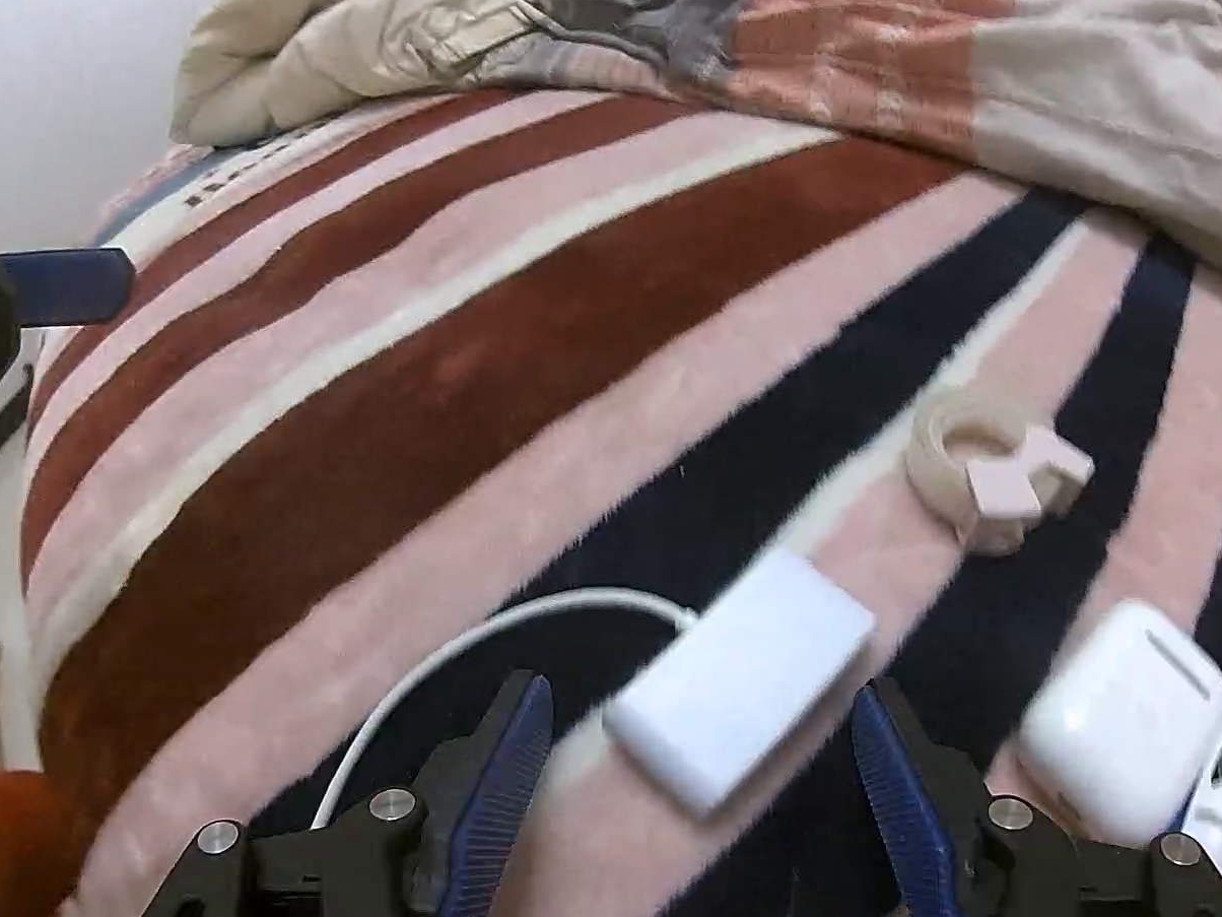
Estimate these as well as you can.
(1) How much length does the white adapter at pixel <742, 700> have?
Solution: 5.0 cm end to end.
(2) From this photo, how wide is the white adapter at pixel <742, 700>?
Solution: Something like 2.7 cm.
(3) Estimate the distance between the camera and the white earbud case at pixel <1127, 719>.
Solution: The camera is 9.2 cm from the white earbud case at pixel <1127, 719>.
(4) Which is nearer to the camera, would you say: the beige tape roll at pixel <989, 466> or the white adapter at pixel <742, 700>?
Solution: The white adapter is the nearer one.
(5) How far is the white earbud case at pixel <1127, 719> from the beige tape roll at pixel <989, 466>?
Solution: 6.5 cm or so.
